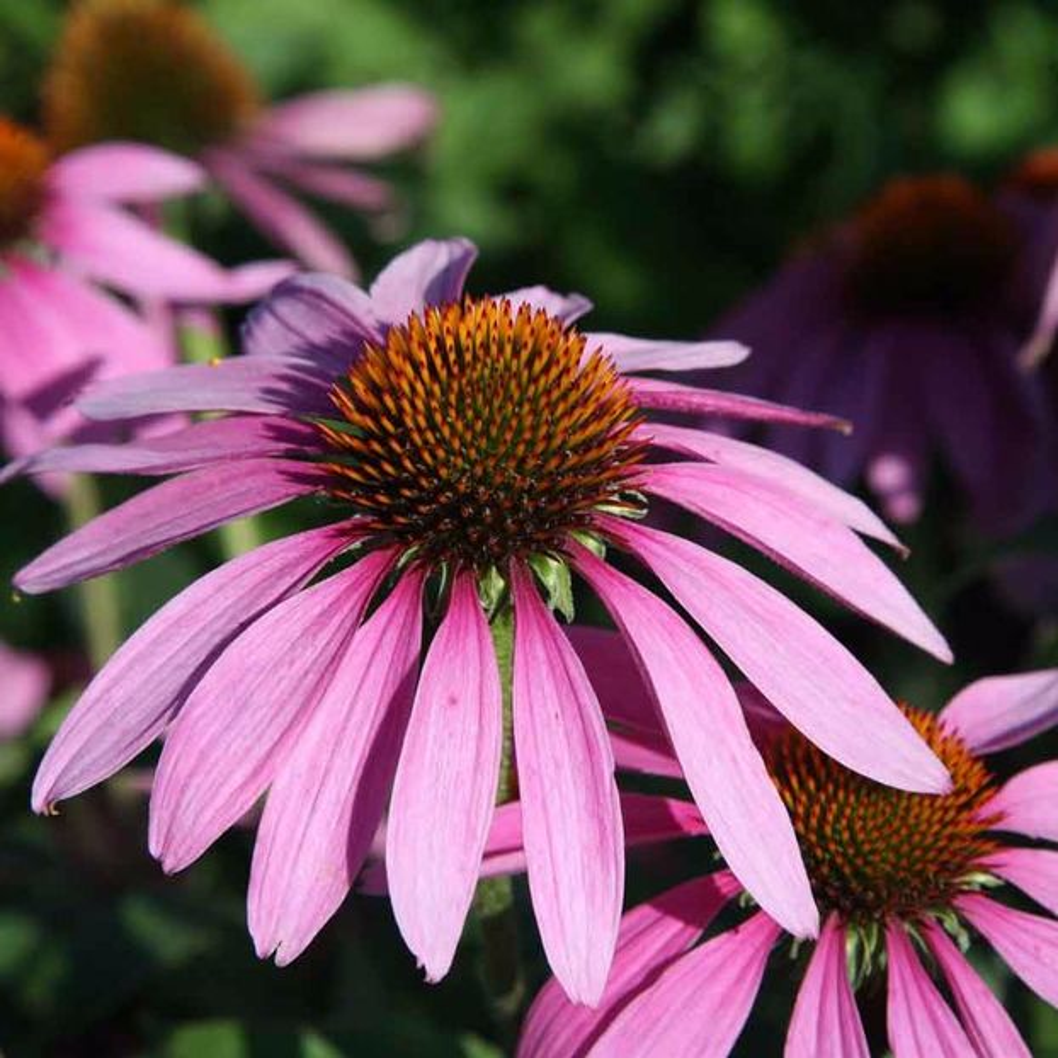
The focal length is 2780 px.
Please check if the echinacea flower at (458, 546)'s width goes beyond 20 cm.
[A] Yes
[B] No
[B] No
the narrow petal at (567, 798) how wide
Report lengths in cm.
0.9 cm
Need the narrow petal at (567, 798)'s length.
[A] 2.7 cm
[B] 6.2 cm
[C] 4.1 cm
[C] 4.1 cm
Determine the physical width of the spiky floret at (483, 434).
[A] 3.4 cm
[B] 2.0 cm
[C] 5.6 cm
[A] 3.4 cm
